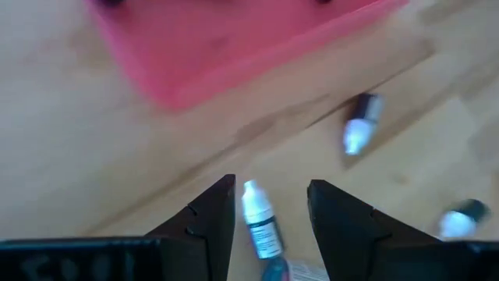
Q: Given the gripper's current pointing direction, how far ahead of the fingertips is the white-capped bottle at pixel (261, 222)? Measure in cm.
A: 3.4 cm
Q: Where does the white-capped bottle at pixel (261, 222) sit laterally compared with the fingertips? Measure in cm.
A: left by 0.4 cm
Q: What vertical correction in the tool frame aligns the tool tip with the white-capped bottle at pixel (261, 222)? Measure in cm.
A: down by 4.4 cm
